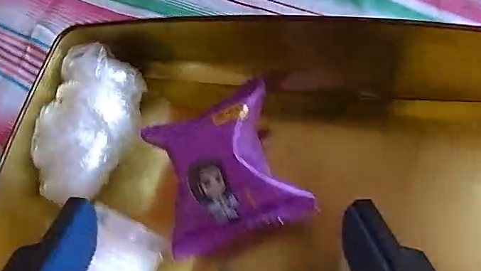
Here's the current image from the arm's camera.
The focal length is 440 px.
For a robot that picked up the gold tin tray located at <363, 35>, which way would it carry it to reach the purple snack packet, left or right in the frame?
left
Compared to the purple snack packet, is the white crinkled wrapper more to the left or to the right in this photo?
left
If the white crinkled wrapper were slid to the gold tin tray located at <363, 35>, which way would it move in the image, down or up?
up
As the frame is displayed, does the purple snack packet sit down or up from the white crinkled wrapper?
down
